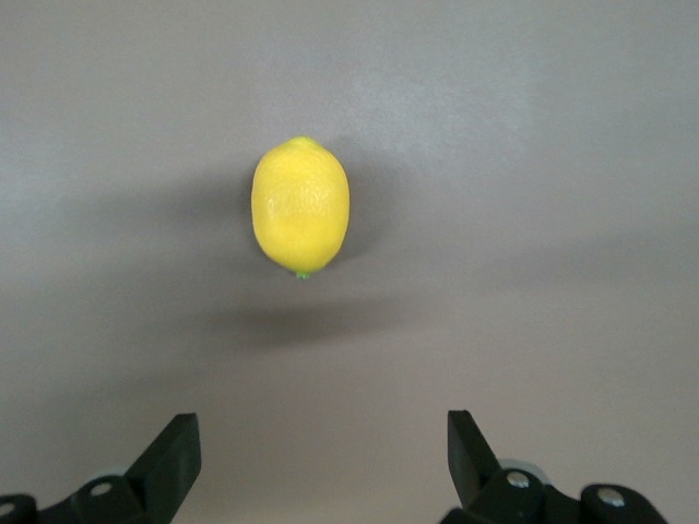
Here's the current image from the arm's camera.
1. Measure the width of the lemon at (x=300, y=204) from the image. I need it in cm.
6.2 centimetres
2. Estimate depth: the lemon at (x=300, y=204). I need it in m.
0.252 metres
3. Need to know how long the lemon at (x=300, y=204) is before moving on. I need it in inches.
3.6 inches
